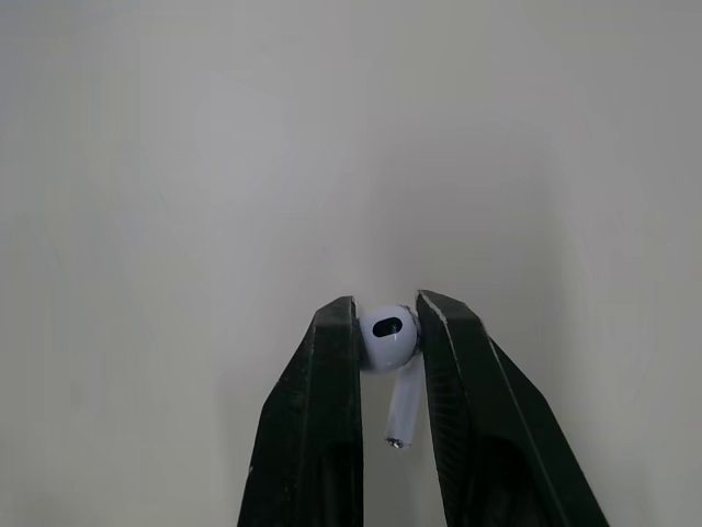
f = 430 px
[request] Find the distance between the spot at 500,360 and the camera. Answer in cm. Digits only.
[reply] 7.1
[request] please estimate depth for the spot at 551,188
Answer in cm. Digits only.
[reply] 11.3
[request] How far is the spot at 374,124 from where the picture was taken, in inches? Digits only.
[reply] 4.4
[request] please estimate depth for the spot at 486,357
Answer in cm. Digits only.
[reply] 7.1
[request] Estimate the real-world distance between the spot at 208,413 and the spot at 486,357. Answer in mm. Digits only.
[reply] 73
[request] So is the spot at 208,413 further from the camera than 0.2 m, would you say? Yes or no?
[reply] No
